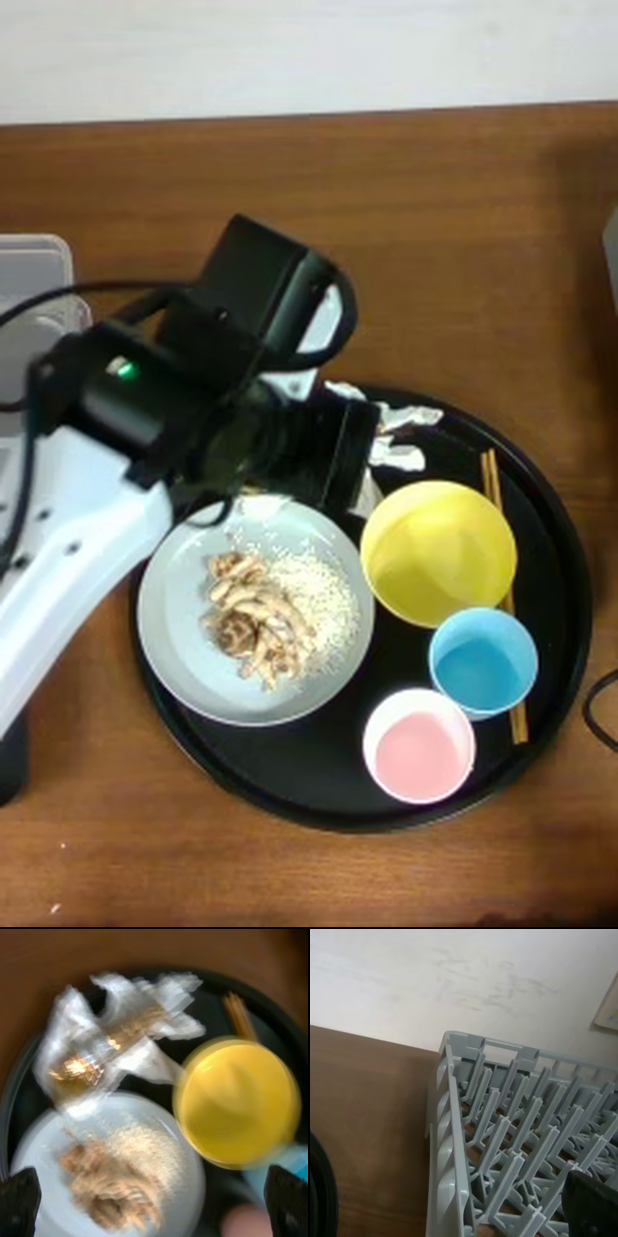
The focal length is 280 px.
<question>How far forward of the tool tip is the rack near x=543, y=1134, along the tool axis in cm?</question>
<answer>16.8 cm.</answer>
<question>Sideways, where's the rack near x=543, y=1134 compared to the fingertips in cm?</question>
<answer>11.8 cm to the right.</answer>
